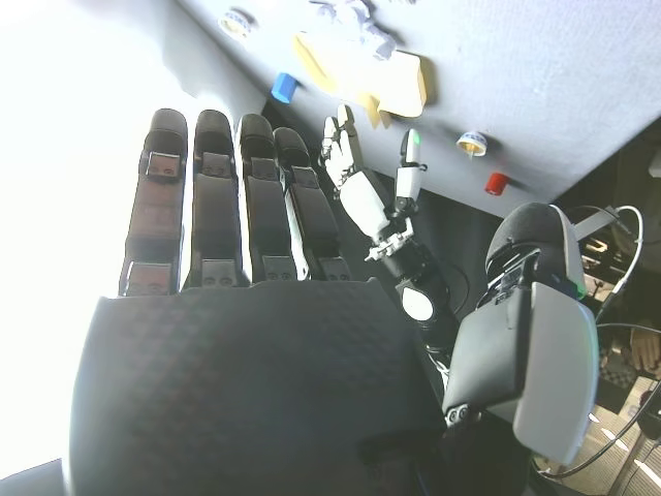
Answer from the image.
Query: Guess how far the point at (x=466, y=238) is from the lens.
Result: 89.6 cm.
